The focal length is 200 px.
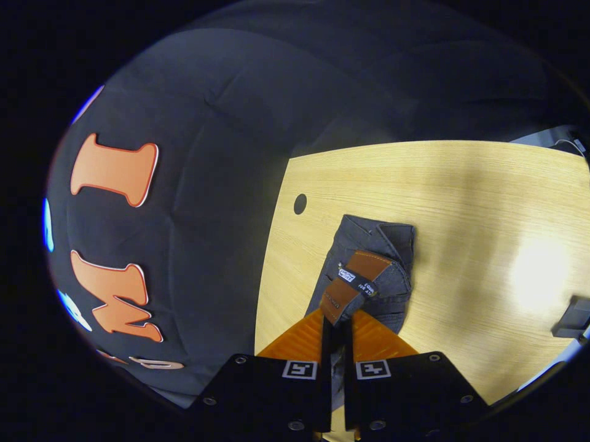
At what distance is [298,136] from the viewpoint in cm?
49.9

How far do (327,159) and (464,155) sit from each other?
27.5cm

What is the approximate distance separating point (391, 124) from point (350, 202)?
419mm

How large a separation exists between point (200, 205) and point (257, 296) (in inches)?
14.57

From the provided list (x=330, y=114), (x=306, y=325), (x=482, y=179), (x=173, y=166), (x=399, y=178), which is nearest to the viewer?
(x=306, y=325)

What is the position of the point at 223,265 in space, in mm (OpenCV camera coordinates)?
(-198, 133, 500)

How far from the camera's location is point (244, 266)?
0.54 meters

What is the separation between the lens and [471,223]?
15.8cm

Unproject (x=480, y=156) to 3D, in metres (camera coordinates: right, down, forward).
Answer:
(0.224, -0.098, 0.150)

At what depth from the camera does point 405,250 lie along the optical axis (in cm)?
21.3

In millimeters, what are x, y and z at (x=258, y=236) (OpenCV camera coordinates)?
(-102, 46, 536)

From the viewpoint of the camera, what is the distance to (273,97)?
1.320 ft

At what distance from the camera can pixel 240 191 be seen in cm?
46.9

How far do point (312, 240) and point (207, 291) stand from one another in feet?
1.17

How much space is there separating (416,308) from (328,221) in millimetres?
227

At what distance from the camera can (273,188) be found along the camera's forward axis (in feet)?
1.70

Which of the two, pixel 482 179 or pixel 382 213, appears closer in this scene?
pixel 482 179

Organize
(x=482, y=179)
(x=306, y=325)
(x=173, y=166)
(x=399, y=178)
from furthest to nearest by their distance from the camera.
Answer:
1. (x=173, y=166)
2. (x=399, y=178)
3. (x=482, y=179)
4. (x=306, y=325)

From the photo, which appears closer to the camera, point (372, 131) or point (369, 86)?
point (369, 86)

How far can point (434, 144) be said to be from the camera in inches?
8.35

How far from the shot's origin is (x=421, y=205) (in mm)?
220

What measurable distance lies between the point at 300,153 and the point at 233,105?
241mm

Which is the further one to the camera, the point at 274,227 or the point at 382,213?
the point at 274,227
